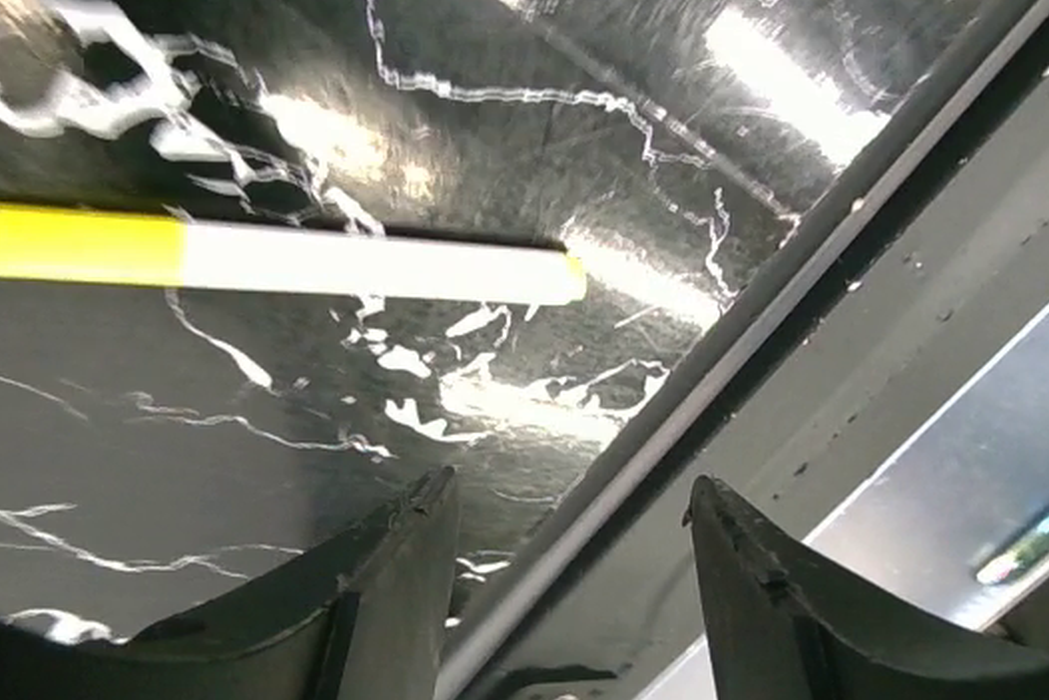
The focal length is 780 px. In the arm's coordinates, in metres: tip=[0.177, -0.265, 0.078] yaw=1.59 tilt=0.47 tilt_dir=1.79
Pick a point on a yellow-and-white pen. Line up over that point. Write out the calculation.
Yellow-and-white pen: pixel (20, 240)
Spot straight below the gripper: (470, 305)
Error right in the picture ≈ -0.078 m
Error up in the picture ≈ 0.042 m
Picture right, in the arm's axes = (cos(yaw), sin(yaw)) = (cos(1.59), sin(1.59)) = (-0.019, 1.000)
Picture up, in the arm's axes = (-sin(yaw), cos(yaw)) = (-1.000, -0.019)
Move = error right × picture right + error up × picture up = -0.078 × (-0.019, 1.000) + 0.042 × (-1.000, -0.019) = (-0.041, -0.079) m
New position = tip + move = (0.177, -0.265) + (-0.041, -0.079) = (0.136, -0.344) m
Length of the move = √((-0.041)² + (-0.079)²) = 0.089 m
Lined up before moving (within 0.02 m)? 0.089 ≥ 0.02, so no
